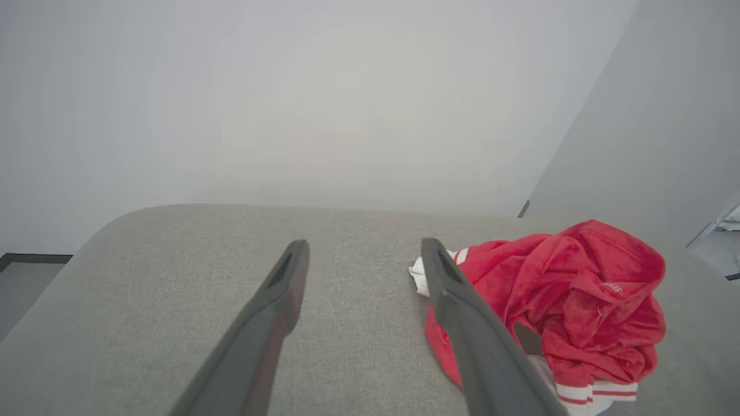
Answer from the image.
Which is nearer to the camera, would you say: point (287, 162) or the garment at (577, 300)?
garment at (577, 300)
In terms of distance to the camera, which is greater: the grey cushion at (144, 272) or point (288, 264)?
grey cushion at (144, 272)
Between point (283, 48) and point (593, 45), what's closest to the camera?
point (283, 48)
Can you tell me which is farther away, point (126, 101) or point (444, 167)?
point (444, 167)
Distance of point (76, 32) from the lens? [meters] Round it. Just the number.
0.41
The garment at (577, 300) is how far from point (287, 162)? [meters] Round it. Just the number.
0.54
